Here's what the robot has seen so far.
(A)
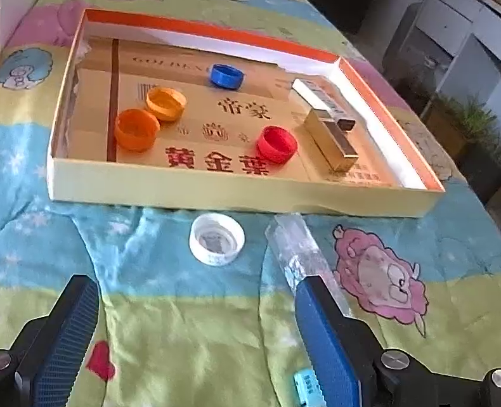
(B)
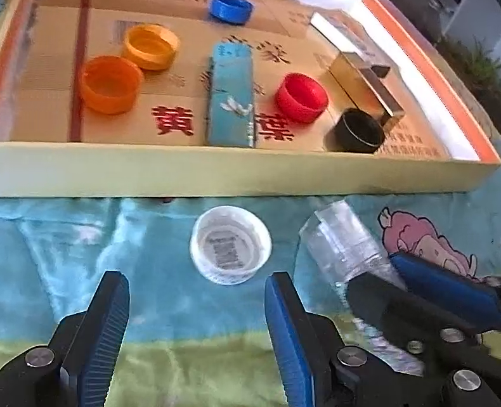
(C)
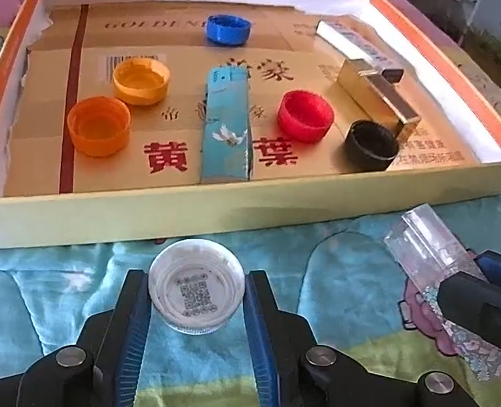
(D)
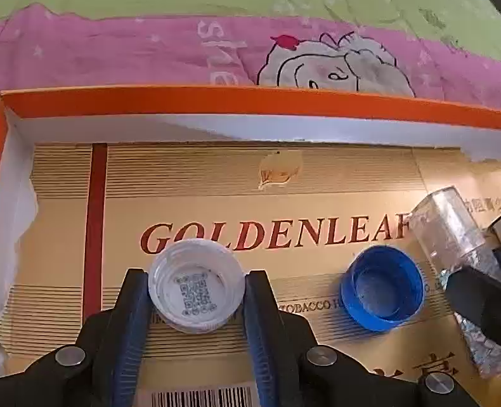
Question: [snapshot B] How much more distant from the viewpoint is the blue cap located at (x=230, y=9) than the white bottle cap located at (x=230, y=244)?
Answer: Roughly 9 centimeters farther from the camera.

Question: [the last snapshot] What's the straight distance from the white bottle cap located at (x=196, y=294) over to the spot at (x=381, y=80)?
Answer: Around 16 centimeters, point to point.

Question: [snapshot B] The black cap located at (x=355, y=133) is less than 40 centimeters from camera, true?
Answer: Yep

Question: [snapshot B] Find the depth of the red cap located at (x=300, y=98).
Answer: Roughly 23 centimeters.

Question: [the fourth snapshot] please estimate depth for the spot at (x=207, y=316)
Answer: About 12 centimeters from the camera.

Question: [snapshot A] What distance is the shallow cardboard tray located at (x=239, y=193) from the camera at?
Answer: I'd estimate 24 centimeters.

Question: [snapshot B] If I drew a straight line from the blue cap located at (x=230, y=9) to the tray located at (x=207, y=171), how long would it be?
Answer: Roughly 15 centimeters in a straight line.

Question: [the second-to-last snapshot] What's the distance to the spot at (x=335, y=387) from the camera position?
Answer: 7 centimeters, roughly.

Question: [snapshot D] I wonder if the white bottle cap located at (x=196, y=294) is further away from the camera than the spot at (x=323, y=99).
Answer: Nope

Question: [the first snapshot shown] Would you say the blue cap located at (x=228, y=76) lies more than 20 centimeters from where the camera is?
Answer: Yep

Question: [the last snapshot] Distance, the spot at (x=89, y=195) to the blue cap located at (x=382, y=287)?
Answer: Around 12 centimeters.

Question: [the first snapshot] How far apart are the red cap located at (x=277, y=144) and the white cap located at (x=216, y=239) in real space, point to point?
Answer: About 12 centimeters apart.

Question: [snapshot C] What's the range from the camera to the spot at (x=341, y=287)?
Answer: About 16 centimeters.

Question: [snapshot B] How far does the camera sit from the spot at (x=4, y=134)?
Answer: Maybe 14 centimeters.

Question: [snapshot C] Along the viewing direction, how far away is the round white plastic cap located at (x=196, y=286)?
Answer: It's about 12 centimeters away.

